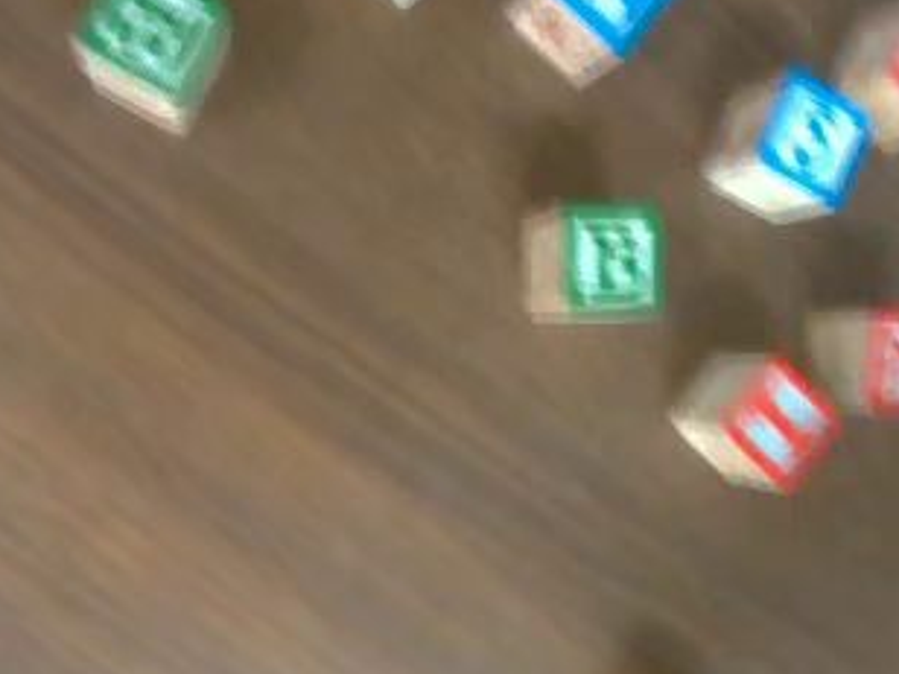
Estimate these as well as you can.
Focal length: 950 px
<question>For someone opposite the camera, to bring the green-edged block at [614, 240] closer to the blue-printed cube at [795, 129], should I say move it to your left or right?</question>
<answer>Left.</answer>
<question>Tapping the blue-printed cube at [795, 129] on its right side as the camera sees it: will that move the blue-printed cube at [795, 129] away from the green-edged block at [614, 240]?</question>
<answer>No.</answer>
